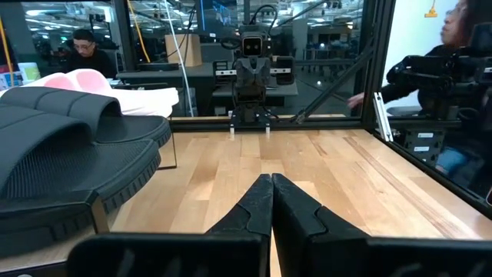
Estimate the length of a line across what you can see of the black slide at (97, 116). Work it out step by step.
Real size ≈ 12.4 cm
Edges: (22, 87), (165, 143)
Size in the image = √((165 − 22)² + (143 − 87)²) = 154 px
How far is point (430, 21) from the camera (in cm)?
70.9
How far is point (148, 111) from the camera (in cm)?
30.2
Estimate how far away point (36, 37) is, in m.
2.496
